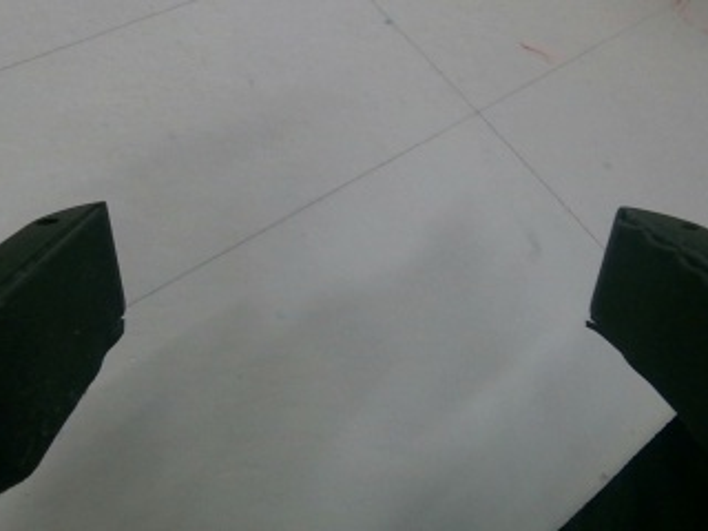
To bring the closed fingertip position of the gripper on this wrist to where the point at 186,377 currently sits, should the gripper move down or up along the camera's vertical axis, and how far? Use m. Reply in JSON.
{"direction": "down", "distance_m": 0.033}

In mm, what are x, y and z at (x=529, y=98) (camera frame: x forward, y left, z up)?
(176, -63, 60)

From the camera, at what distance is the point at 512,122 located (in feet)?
0.556

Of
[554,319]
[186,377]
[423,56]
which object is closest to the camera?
[186,377]

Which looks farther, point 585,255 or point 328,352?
point 585,255

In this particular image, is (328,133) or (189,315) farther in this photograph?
(328,133)

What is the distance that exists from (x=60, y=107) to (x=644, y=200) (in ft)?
0.628

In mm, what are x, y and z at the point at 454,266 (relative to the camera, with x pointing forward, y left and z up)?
(144, -29, 0)

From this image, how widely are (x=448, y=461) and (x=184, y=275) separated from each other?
8.4cm

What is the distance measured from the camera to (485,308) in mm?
140

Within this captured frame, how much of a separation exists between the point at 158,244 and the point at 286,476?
0.071 m

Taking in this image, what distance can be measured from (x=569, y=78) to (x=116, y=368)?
0.182 metres

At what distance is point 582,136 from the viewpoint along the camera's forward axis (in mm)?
172

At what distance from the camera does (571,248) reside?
15.3 cm

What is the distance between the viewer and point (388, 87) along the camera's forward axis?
0.167 metres

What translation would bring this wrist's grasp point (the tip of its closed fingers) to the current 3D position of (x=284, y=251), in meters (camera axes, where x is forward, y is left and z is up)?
(0.029, 0.019, 0.000)

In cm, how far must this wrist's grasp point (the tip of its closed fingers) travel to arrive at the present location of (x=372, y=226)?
3.8

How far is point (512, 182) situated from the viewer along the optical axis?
6.27 inches

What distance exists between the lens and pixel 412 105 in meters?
0.166

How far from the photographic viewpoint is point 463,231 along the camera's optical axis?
0.489 feet

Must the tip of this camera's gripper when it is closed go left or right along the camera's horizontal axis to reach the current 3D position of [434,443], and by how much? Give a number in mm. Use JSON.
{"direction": "right", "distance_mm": 22}

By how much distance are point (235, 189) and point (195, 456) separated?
0.246ft

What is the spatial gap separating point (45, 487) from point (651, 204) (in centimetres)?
19.3

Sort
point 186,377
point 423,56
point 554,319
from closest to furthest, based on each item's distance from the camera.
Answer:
point 186,377 → point 554,319 → point 423,56

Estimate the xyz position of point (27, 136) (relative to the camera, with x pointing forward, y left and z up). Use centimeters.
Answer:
(13.8, 9.8, 3.9)

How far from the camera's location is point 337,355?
0.419 feet

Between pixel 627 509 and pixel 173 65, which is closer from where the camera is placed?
pixel 627 509
